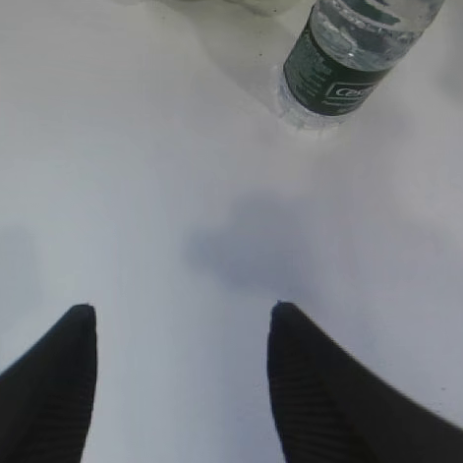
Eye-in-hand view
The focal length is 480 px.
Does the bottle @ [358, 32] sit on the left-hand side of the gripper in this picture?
no

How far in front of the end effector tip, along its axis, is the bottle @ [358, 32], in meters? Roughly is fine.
0.17 meters

